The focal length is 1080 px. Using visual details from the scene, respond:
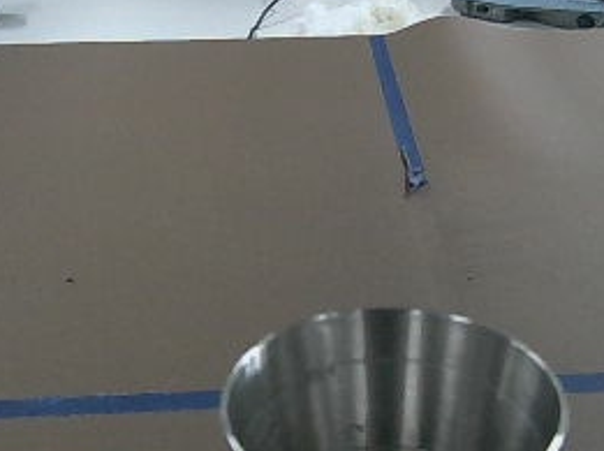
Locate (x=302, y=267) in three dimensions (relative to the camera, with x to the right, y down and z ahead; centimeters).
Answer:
(0.0, 1.6, 43.1)

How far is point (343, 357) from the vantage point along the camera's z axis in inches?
6.80

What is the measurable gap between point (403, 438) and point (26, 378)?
22.3 centimetres

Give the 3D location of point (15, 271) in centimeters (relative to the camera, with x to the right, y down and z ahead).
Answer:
(-11.4, 1.8, 43.6)

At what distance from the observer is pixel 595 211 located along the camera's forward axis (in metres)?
0.466

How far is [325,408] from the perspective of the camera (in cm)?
17.3

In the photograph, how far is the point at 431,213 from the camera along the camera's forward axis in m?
0.469

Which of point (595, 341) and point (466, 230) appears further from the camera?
point (466, 230)

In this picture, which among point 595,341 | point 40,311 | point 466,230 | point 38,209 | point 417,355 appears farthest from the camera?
point 38,209

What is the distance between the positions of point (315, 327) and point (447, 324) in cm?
2.1

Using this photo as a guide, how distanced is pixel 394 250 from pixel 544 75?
0.240 metres

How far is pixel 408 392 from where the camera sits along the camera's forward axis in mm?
173

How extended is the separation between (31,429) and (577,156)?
0.970 feet

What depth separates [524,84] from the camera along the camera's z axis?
614mm

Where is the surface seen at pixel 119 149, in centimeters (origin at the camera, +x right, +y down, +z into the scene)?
(-9.2, -3.9, 54.7)

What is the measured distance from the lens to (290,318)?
1.297ft

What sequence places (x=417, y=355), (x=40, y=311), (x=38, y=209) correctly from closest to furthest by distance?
(x=417, y=355), (x=40, y=311), (x=38, y=209)

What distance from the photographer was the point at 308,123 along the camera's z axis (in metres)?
0.572

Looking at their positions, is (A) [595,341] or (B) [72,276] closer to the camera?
(A) [595,341]

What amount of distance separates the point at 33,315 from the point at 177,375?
0.070m

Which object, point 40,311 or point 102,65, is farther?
point 102,65

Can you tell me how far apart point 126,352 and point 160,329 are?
18 mm

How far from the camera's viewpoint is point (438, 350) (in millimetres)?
171
